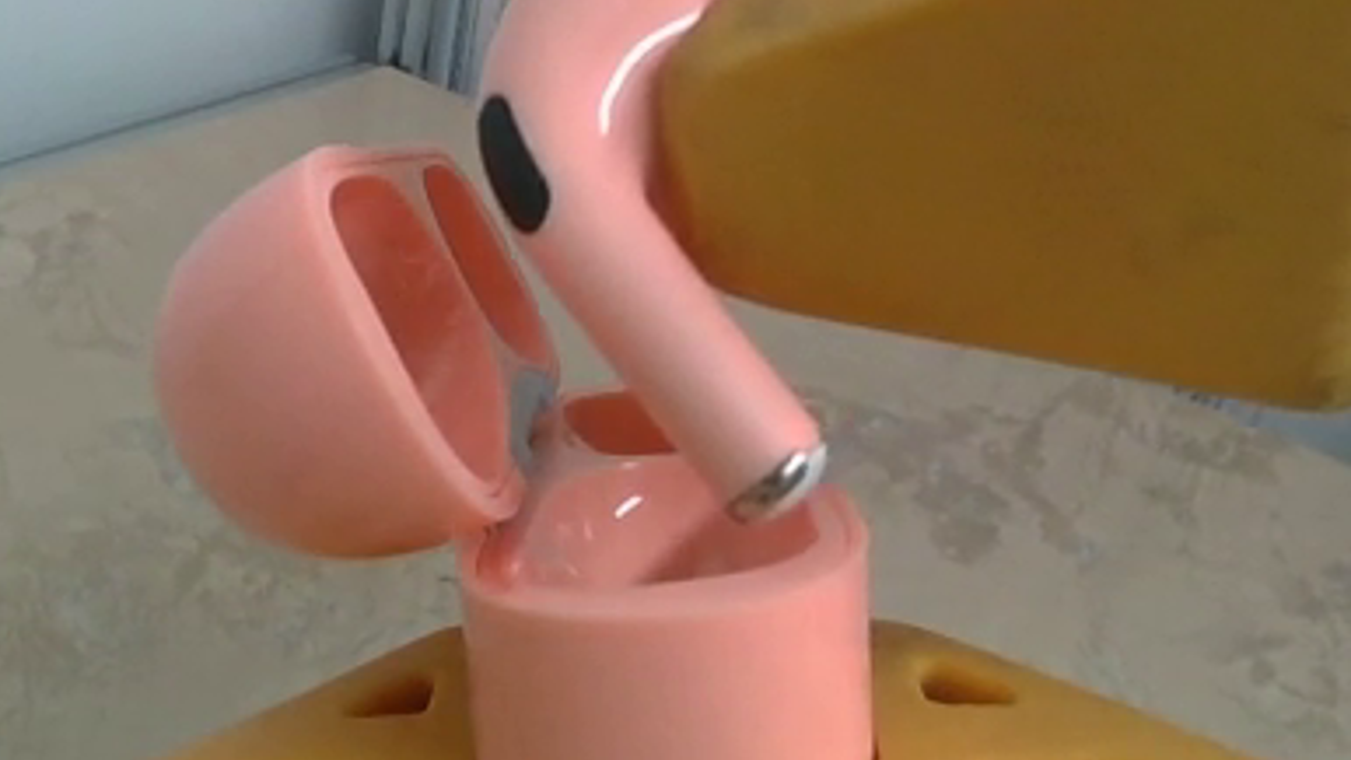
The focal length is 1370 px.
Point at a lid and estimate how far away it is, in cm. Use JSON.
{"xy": [355, 351], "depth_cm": 6.2}
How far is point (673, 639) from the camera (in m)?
0.06
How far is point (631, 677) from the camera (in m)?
0.06
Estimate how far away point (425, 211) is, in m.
0.09
